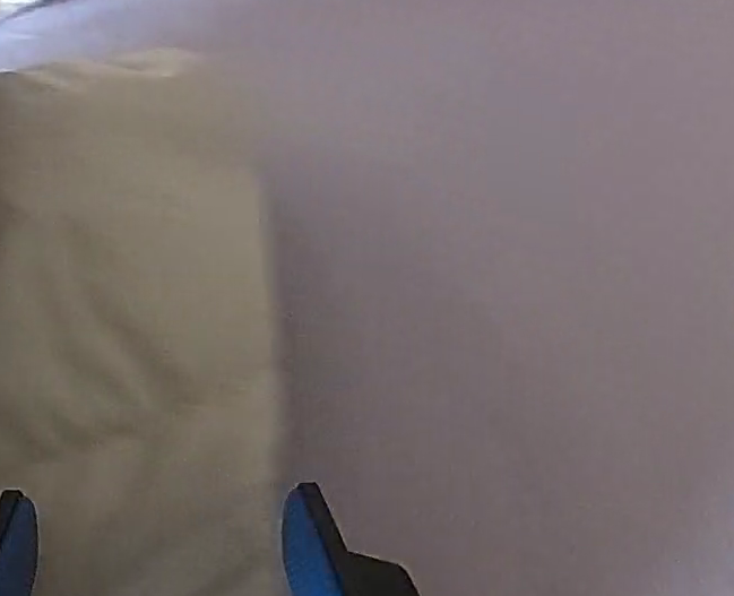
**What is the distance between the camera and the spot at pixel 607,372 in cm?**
17.7 centimeters

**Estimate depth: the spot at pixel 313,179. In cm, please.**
21.8 centimeters

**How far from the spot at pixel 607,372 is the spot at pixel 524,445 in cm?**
3.0 centimeters

